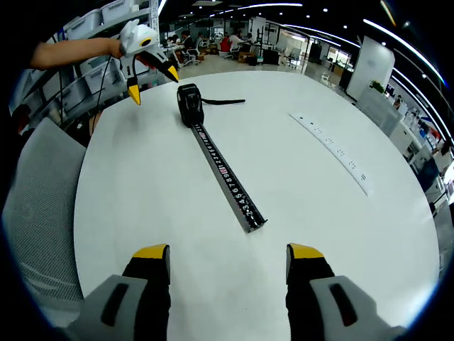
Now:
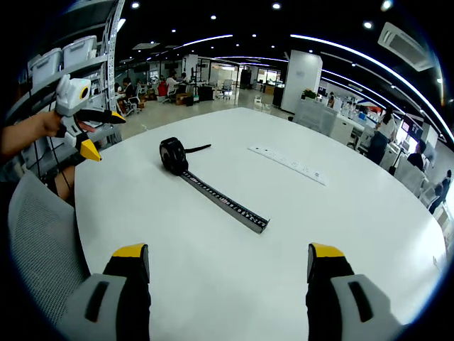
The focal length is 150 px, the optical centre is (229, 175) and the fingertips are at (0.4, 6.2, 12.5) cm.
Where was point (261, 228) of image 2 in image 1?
[251, 227]
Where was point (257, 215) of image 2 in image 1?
[255, 206]
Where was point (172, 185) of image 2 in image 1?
[177, 137]
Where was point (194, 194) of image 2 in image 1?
[196, 152]
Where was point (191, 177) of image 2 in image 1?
[201, 132]
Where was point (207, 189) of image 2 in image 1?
[211, 150]
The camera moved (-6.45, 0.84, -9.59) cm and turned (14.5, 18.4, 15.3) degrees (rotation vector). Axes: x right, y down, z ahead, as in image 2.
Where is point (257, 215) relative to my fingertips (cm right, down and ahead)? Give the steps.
Same point in image 1: (255, 206)
Lens distortion: small
Corrected for the turn = (255, 206) rotated by (-14.5, -18.4, -15.3) degrees = (220, 246)
Shift in x = 220 - 257 = -37 px
Pixels from centre = 220 - 229 = -9 px
Depth = (focal length * move right - pixels from centre * move ahead) / shift = (150 * (-6.45) - (-9) * (-9.59)) / (-37) = (-967.5 - 86.31) / (-37) = -1053.81 / (-37) = 28.5 cm
Right of the camera: about 5.5 cm
Down from the camera: about 7.8 cm
From the fingertips = (right, down, depth) - fingertips = (5.5, 7.8, 28.5) - (0.4, 6.2, 12.5) = (5.1, 1.6, 16.0) cm
Is that point where the fingertips would close? no
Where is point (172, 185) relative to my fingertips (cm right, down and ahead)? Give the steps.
Same point in image 1: (177, 137)
Lens distortion: small
Corrected for the turn = (177, 137) rotated by (-14.5, -18.4, -15.3) degrees = (111, 197)
Shift in x = 111 - 172 = -61 px
Pixels from centre = 111 - 229 = -118 px
Depth = (focal length * move right - pixels from centre * move ahead) / shift = (150 * (-6.45) - (-118) * (-9.59)) / (-61) = (-967.5 - 1131.62) / (-61) = -2099.12 / (-61) = 34.4 cm
Right of the camera: about -14.0 cm
Down from the camera: about 2.4 cm
From the fingertips = (right, down, depth) - fingertips = (-14.0, 2.4, 34.4) - (0.4, 6.2, 12.5) = (-14.4, -3.8, 21.9) cm
Is that point where the fingertips would close? no
